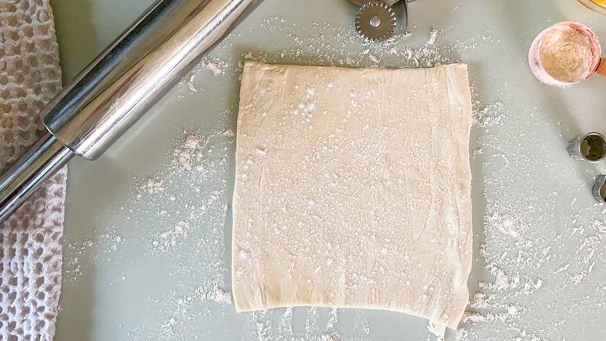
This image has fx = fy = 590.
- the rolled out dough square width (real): 0.22 meters
